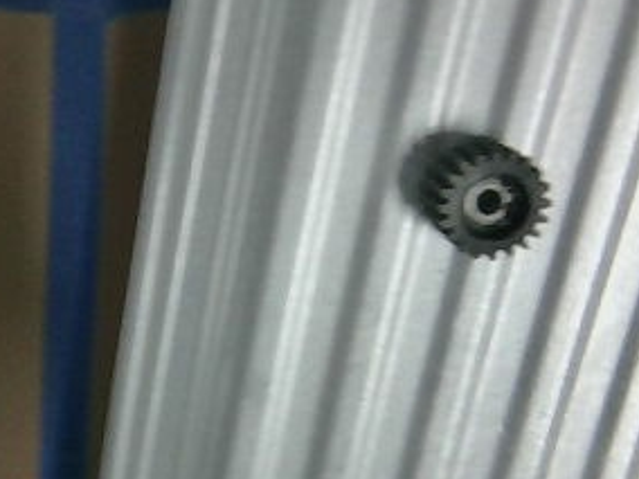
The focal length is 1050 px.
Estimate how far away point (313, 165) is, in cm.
20.2
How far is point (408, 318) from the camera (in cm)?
21.2
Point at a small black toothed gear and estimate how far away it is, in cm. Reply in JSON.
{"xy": [484, 192], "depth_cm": 19.8}
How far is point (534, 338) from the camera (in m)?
0.21
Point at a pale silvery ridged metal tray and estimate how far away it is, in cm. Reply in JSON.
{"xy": [599, 459], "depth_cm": 22.4}
